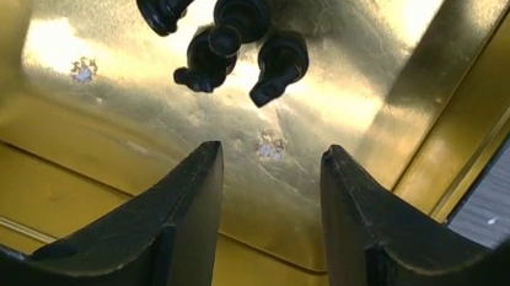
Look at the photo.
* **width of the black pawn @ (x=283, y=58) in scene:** 0.016 meters
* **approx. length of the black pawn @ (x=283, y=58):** 0.023 meters
